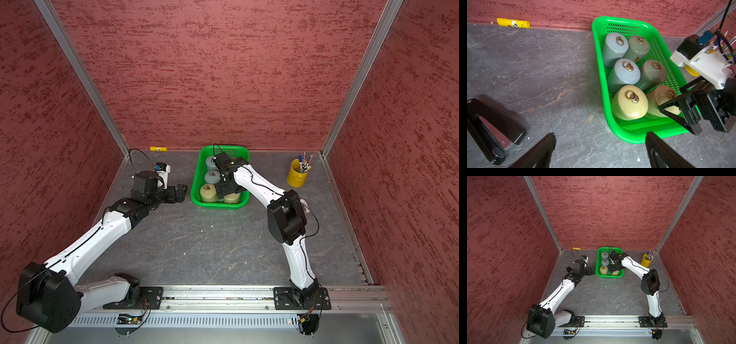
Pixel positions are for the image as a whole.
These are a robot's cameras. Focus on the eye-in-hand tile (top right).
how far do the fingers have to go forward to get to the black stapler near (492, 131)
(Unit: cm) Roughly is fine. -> approximately 8 centimeters
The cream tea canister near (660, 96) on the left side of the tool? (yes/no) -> no
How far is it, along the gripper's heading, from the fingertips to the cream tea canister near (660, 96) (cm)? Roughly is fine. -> approximately 14 centimeters
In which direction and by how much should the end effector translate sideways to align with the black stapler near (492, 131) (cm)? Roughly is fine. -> left: 23 centimeters
